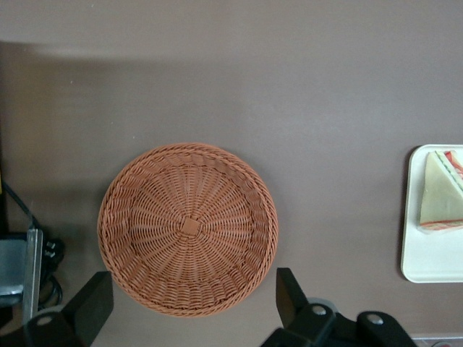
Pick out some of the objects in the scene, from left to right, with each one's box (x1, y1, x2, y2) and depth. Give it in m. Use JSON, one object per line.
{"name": "round wicker basket", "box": [98, 143, 278, 317], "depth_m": 0.496}
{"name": "white rectangular plate", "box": [402, 145, 463, 283], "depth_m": 0.541}
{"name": "sandwich", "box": [420, 151, 463, 231], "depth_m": 0.520}

